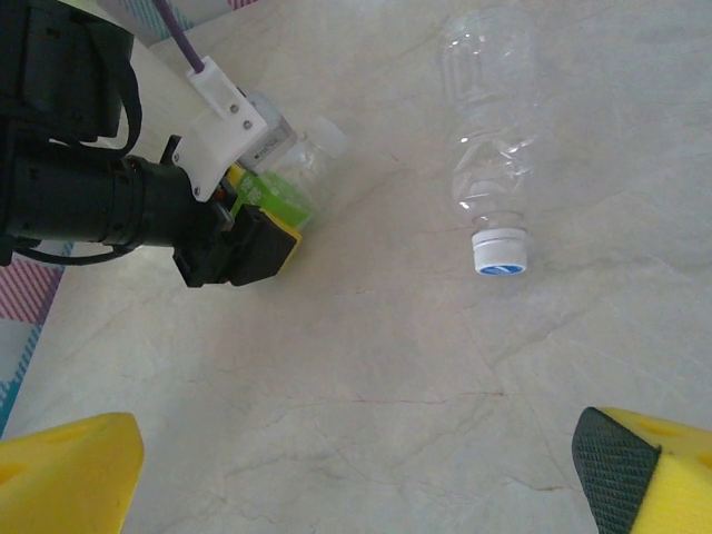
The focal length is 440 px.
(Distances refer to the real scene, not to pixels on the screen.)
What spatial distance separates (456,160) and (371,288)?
11.5 centimetres

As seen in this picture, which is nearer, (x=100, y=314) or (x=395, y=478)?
(x=395, y=478)

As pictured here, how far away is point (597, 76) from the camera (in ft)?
0.946

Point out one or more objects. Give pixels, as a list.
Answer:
- clear bottle [488, 134]

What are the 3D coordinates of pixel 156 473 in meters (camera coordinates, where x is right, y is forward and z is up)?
(-0.178, 0.396, -0.187)

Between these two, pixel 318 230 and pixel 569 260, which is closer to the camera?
pixel 569 260

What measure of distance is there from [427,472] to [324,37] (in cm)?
42.6

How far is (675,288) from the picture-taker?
0.230m

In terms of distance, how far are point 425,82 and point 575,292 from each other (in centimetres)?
21.5

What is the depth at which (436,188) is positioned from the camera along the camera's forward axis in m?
0.329

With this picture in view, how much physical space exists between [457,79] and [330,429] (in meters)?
0.288

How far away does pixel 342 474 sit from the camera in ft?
0.979

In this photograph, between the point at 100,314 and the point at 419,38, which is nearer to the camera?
the point at 419,38

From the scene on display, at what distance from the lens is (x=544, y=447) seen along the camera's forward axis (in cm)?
24.0

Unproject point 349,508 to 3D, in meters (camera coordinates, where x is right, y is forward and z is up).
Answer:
(-0.001, 0.288, -0.159)

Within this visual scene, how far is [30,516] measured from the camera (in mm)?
63

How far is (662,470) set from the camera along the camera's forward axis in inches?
2.71

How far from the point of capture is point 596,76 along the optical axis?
0.288 m
